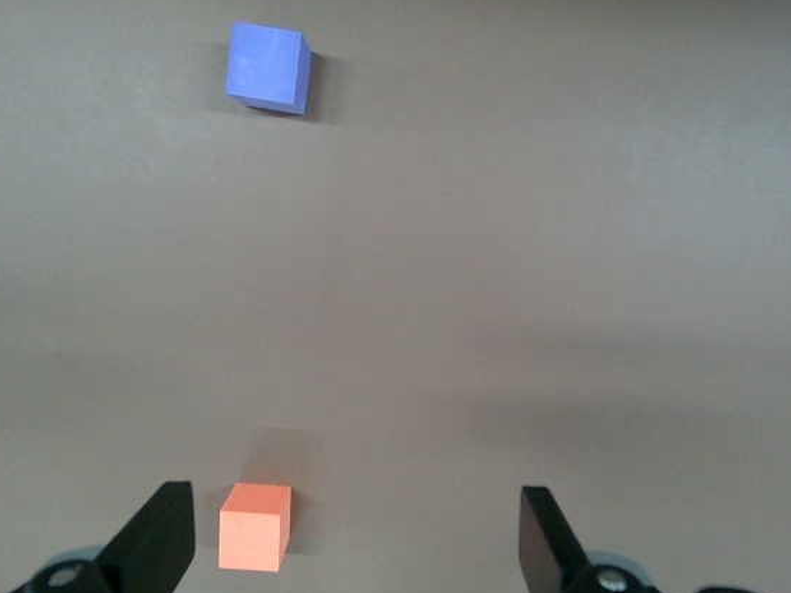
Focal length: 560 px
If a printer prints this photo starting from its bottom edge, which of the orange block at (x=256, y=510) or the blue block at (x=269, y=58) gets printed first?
the orange block

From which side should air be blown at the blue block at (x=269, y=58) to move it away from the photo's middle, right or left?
right

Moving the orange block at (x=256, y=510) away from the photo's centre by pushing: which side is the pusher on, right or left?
right

